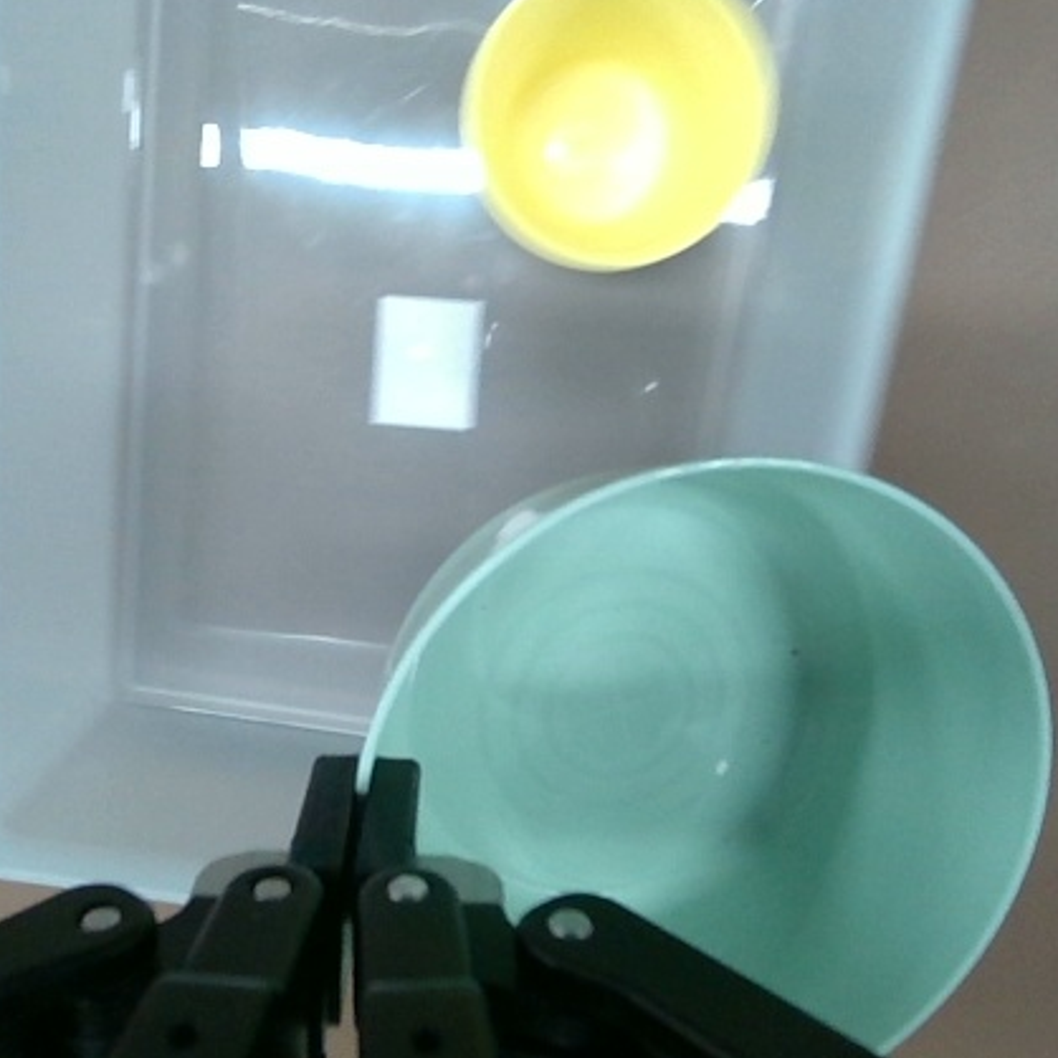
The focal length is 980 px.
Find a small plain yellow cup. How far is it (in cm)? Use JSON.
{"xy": [613, 107], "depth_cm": 32.3}
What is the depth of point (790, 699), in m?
0.205
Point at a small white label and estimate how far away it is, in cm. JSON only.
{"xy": [426, 360], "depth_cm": 35.2}
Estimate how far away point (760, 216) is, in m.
0.335
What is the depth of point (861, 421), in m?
0.255
